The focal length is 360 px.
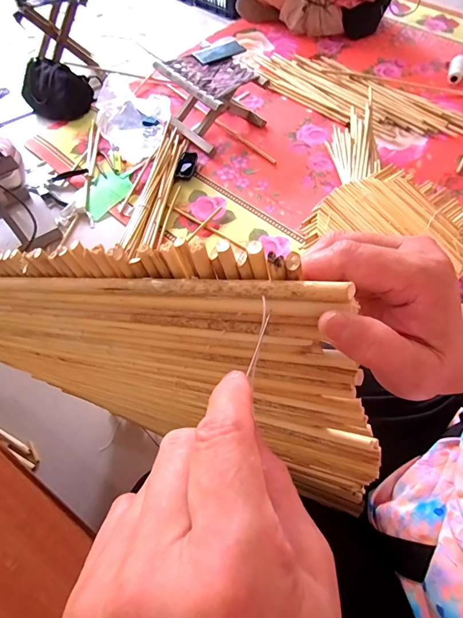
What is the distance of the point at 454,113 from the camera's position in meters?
1.201

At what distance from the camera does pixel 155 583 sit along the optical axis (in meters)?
0.089

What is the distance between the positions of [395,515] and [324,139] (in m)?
1.113

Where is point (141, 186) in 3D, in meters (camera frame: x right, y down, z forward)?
(-0.265, -0.362, 1.054)

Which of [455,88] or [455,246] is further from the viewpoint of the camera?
[455,88]

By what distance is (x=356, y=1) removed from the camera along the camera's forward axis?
1.336 m

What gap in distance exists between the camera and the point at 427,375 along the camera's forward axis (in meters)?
0.165

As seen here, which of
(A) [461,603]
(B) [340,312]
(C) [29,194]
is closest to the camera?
(B) [340,312]

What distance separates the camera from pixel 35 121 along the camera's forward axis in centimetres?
120.4

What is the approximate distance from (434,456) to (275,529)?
335 mm

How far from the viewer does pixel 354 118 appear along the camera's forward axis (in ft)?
3.578

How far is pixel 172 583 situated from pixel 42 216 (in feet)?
3.651

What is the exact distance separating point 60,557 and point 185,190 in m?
0.891

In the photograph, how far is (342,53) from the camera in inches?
55.09

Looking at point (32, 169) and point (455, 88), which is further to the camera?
point (455, 88)

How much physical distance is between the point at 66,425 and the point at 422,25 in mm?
1998

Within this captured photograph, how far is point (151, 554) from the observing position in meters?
0.095

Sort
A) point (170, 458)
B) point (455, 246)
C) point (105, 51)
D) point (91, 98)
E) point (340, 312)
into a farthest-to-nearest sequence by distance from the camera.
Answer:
point (105, 51) → point (91, 98) → point (455, 246) → point (340, 312) → point (170, 458)

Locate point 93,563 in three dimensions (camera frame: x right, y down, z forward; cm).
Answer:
(-4.5, 8.3, 11.6)

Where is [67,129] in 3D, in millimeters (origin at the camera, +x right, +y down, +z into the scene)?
(-542, -596, 1183)

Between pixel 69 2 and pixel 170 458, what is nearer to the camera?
pixel 170 458

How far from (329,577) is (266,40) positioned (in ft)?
5.799

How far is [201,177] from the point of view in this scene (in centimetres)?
107.6
